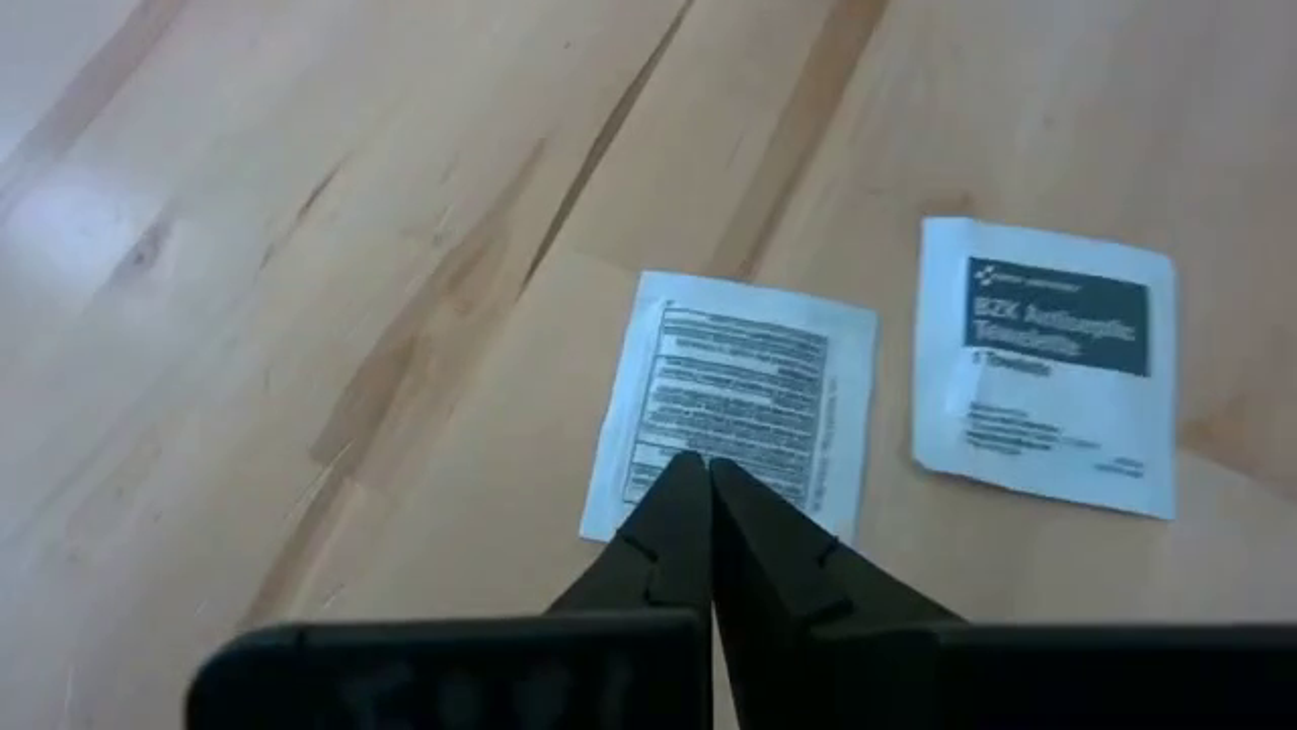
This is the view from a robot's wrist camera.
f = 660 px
From the camera, how far is the white square packet seen at x=1046, y=305?
A. 0.216 m
B. 0.348 m
C. 0.135 m
Answer: C. 0.135 m
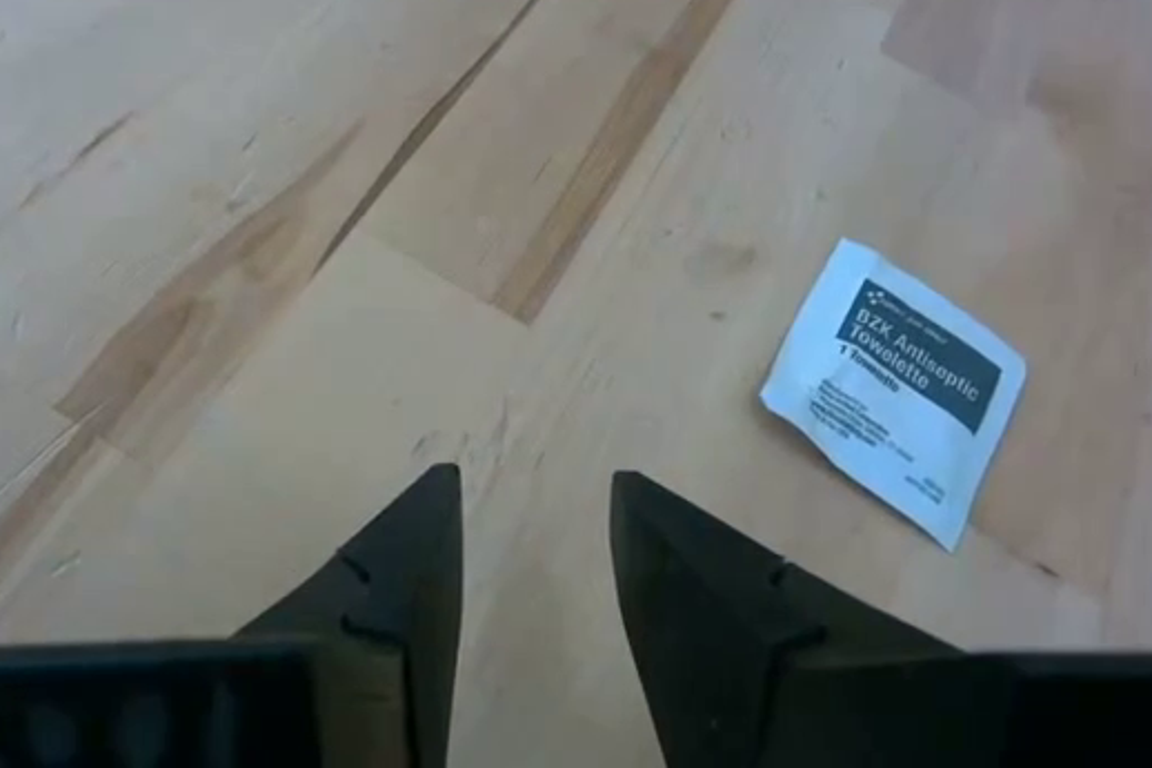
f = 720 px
From the camera, how far is the packet seen at x=897, y=379?
A. 0.075 m
B. 0.159 m
Answer: B. 0.159 m
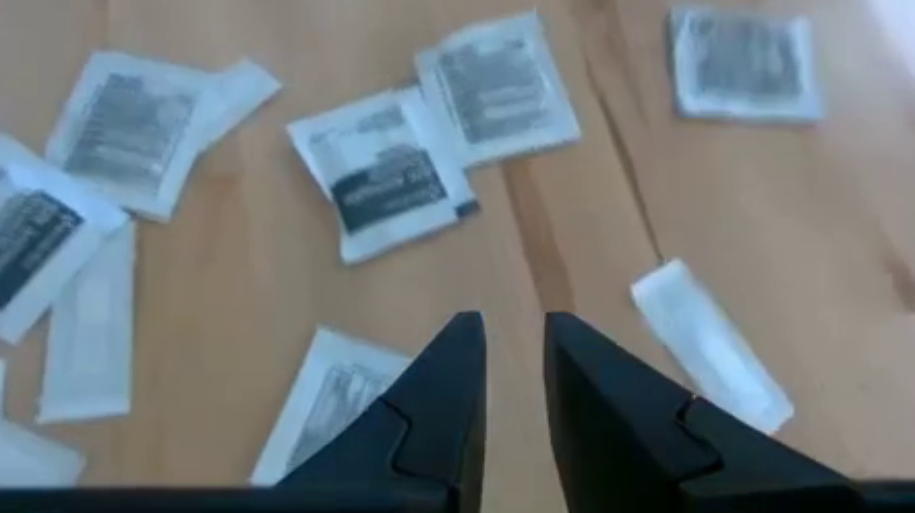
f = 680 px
From the camera, how far is the plain white packet seen at x=696, y=332?
A. 0.218 m
B. 0.123 m
C. 0.039 m
D. 0.069 m
Answer: A. 0.218 m
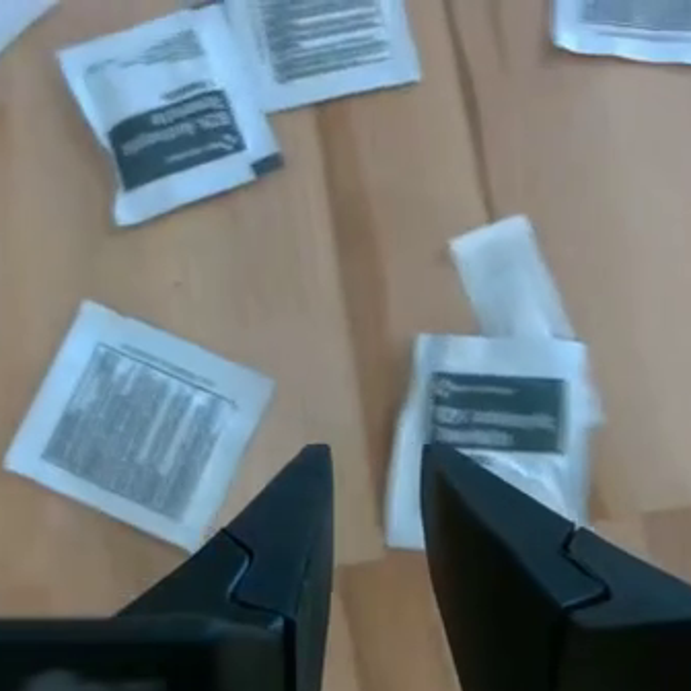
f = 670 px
From the camera, how far is the plain white packet seen at x=147, y=412?
A. 0.179 m
B. 0.354 m
Answer: A. 0.179 m
